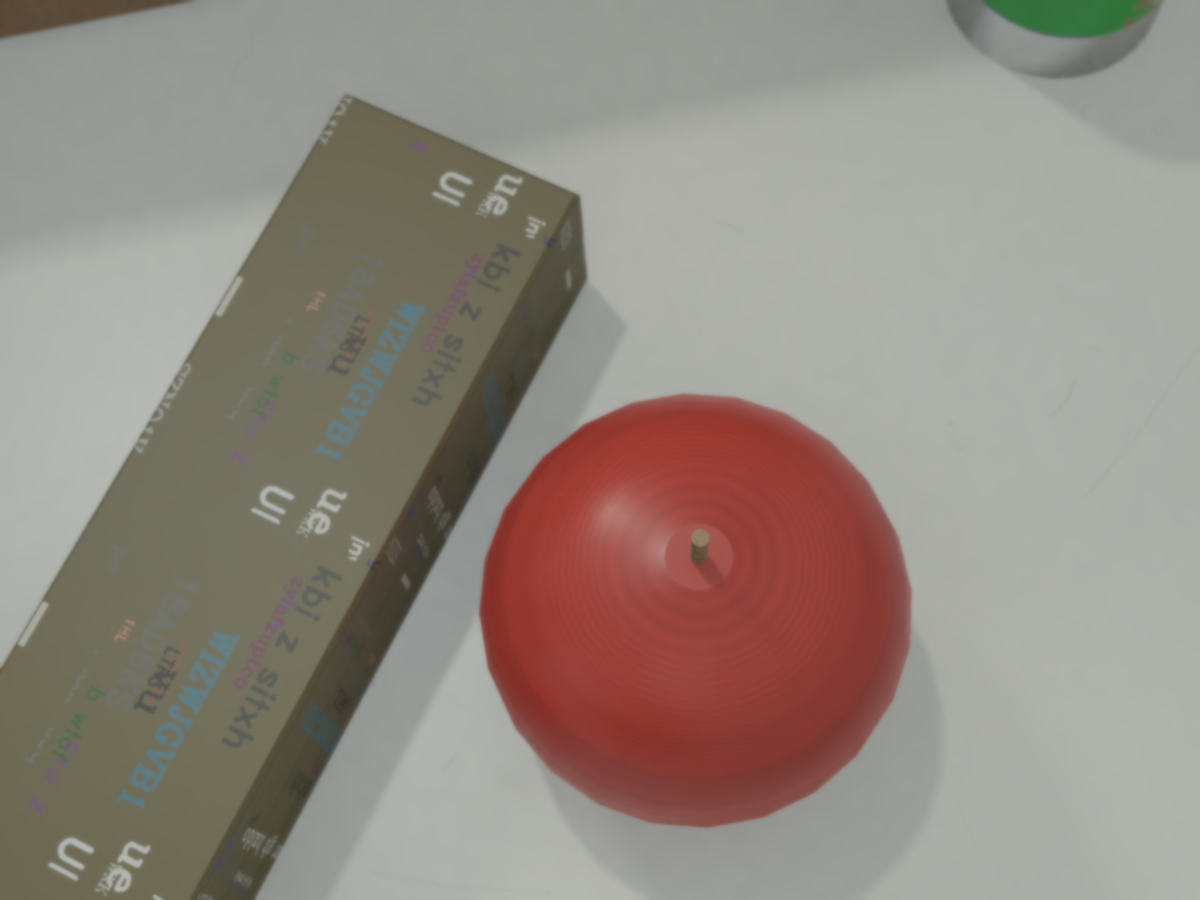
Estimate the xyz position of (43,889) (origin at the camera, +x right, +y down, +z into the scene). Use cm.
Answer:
(-8.4, 6.7, 27.8)

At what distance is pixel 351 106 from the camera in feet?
1.04

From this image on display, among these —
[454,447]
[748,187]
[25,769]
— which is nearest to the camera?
[25,769]

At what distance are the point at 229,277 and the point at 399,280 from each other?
56 millimetres

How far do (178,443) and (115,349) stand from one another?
0.176 feet

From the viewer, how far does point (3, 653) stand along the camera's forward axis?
0.33m

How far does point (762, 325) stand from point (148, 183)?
12.2 cm

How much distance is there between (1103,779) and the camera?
314mm

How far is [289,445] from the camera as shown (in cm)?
29.9

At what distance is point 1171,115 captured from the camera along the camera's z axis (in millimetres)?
354

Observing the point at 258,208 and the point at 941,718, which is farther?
the point at 258,208

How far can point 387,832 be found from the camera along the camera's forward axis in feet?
1.03

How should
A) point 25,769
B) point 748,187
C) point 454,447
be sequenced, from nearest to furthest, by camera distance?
point 25,769, point 454,447, point 748,187

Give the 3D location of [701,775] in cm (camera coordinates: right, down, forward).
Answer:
(1.5, 4.8, 26.8)

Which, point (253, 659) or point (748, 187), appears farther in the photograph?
point (748, 187)

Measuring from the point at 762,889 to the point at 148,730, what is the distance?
10.6 centimetres

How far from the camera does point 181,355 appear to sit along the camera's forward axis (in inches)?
13.55

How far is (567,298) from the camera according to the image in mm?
337

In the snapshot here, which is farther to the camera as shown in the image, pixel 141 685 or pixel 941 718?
pixel 941 718

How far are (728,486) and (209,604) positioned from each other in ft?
0.28

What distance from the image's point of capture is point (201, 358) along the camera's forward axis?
0.998 feet

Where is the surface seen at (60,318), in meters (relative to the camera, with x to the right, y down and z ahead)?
(-0.102, -0.025, 0.347)

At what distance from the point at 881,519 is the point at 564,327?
0.286 feet
